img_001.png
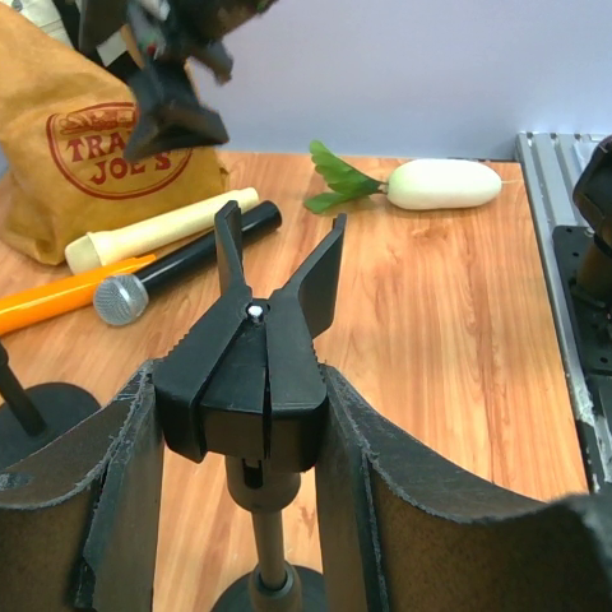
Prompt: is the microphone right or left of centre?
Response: left

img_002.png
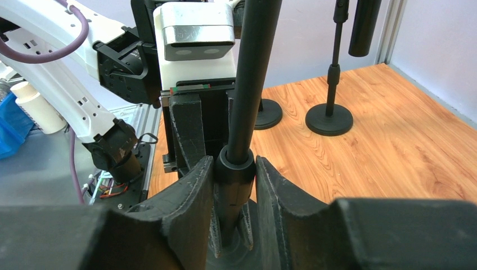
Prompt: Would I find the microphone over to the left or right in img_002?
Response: right

